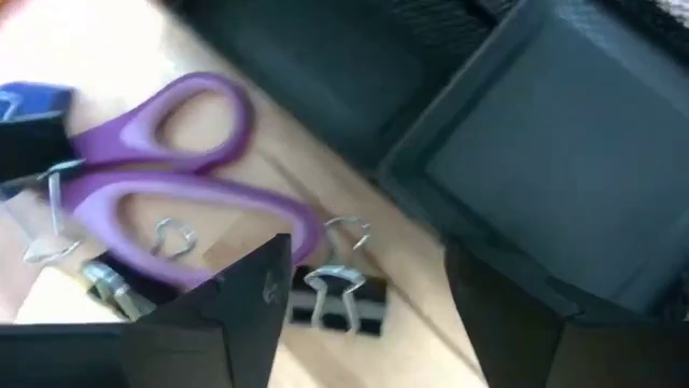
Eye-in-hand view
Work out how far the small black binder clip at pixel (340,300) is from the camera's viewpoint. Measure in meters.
Approx. 0.124 m
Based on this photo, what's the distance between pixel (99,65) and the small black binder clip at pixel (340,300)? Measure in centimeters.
Approx. 13.2 cm
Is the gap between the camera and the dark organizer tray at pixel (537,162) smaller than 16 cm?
Yes
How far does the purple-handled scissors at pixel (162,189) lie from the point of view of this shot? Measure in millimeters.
Approx. 127 mm
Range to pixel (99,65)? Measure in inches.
Approx. 5.4 in
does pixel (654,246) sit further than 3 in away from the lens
Yes
